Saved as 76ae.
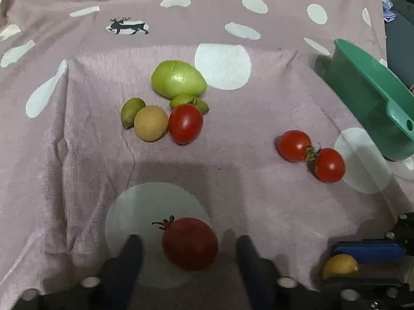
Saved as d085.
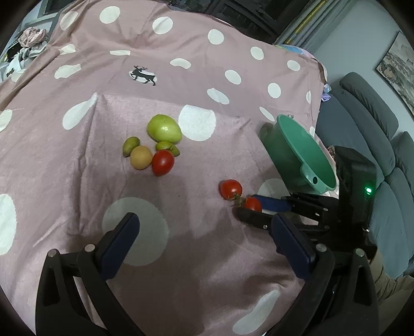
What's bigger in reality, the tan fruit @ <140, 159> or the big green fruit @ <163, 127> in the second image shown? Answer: The big green fruit
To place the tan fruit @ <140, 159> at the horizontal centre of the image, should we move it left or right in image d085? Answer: Right
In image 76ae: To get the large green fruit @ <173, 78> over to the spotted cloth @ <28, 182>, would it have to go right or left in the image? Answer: Left
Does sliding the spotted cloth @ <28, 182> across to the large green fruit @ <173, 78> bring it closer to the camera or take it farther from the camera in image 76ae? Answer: Farther
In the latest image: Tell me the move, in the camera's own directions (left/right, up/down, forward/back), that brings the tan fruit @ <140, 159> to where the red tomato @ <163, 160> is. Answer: 2.5 cm right, 0.1 cm down, 0.8 cm forward
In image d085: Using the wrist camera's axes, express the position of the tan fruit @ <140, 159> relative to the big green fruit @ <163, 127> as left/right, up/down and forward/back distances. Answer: 1.7 cm left, 4.2 cm down, 3.0 cm back
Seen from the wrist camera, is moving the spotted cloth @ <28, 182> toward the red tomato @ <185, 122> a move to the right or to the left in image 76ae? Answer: Right
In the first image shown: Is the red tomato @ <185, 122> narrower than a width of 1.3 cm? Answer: No
